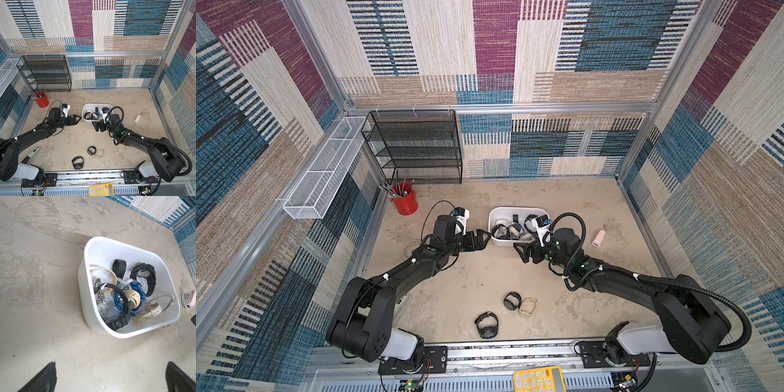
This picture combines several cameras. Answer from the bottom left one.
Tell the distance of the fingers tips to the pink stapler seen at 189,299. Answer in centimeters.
roughly 44.8 cm
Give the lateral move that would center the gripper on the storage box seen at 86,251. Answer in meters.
0.037 m to the left
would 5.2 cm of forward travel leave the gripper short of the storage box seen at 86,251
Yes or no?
yes
